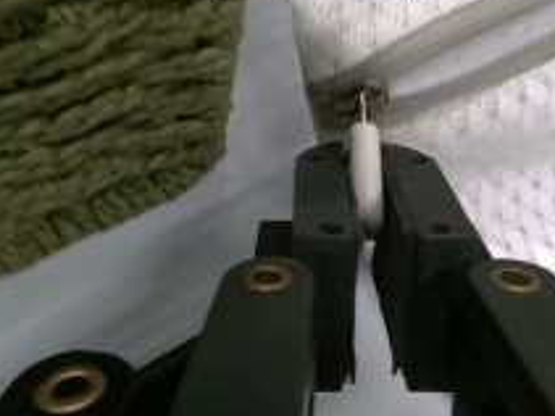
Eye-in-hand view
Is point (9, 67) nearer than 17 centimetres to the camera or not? yep
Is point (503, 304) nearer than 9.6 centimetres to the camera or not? yep
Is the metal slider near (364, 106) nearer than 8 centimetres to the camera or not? nope
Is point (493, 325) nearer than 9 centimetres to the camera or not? yep
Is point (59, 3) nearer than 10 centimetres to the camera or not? yep
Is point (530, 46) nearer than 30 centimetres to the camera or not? yep
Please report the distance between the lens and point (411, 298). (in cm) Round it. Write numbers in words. eight centimetres
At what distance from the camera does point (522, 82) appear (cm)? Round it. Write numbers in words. thirteen centimetres
